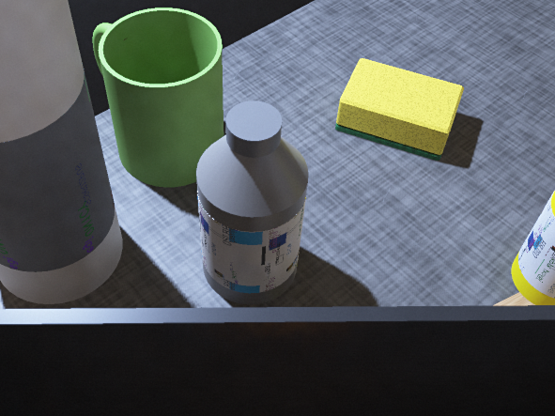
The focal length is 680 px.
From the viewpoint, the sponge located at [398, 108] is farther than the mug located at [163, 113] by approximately 7.5 centimeters.
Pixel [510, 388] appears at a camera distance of 31.2 centimeters.
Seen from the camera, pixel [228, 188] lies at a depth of 37.6 centimeters.
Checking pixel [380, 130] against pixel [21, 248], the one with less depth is pixel [21, 248].
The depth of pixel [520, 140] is 56.0 centimeters.
